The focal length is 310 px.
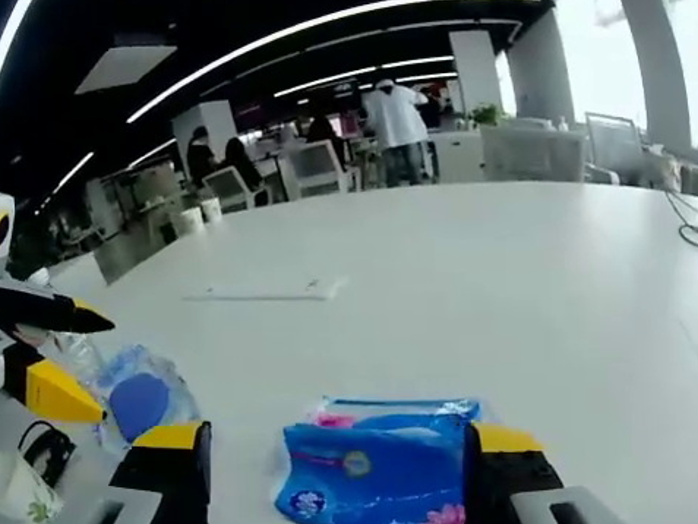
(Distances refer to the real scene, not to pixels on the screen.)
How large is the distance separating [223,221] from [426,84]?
5306 millimetres

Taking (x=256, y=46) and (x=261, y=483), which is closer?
(x=261, y=483)

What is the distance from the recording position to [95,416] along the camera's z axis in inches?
4.07

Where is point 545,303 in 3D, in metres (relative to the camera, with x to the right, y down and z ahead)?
(0.219, 0.041, 0.293)

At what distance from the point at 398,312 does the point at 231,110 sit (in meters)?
6.20

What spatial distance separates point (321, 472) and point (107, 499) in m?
0.15

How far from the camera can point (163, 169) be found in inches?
189.24

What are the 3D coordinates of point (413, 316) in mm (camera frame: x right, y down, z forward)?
(70, 58, 325)

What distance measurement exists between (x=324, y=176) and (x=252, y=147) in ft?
4.53

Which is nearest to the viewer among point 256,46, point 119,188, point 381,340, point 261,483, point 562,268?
point 261,483

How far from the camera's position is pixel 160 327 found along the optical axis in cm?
41.6

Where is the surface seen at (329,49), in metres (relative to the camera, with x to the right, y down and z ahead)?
(-0.283, -3.832, 4.567)

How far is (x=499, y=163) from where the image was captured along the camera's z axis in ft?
3.67

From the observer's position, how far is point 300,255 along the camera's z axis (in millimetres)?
559

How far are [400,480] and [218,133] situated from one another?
6117 millimetres

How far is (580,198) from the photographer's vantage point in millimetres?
588

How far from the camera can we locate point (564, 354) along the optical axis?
22.1cm

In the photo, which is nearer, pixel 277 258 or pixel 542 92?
pixel 277 258

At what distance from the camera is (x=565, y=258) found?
0.37 metres

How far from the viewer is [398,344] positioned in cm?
29.0

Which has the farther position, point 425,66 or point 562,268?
point 425,66

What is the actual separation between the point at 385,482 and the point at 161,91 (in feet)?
17.68

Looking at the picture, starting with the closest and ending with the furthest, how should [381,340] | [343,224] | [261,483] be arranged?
[261,483] < [381,340] < [343,224]
